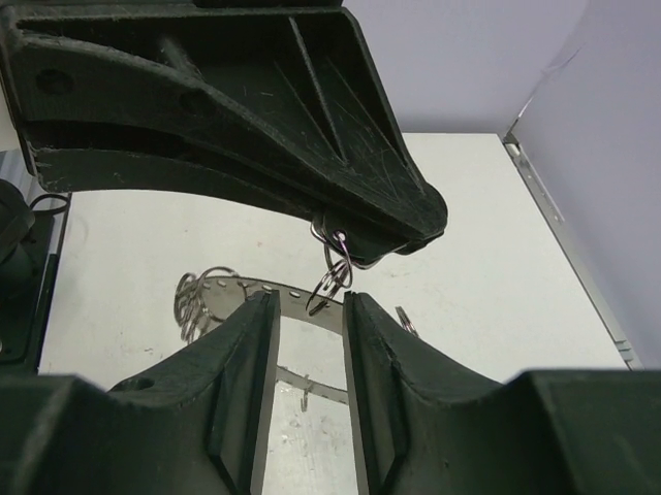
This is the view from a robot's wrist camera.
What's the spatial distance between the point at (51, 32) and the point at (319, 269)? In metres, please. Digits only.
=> 0.501
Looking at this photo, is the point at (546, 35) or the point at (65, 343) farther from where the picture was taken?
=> point at (546, 35)
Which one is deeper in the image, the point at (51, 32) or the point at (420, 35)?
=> point at (420, 35)
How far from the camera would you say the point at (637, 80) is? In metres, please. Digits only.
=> 0.601
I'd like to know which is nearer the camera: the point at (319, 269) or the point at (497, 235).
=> point at (319, 269)
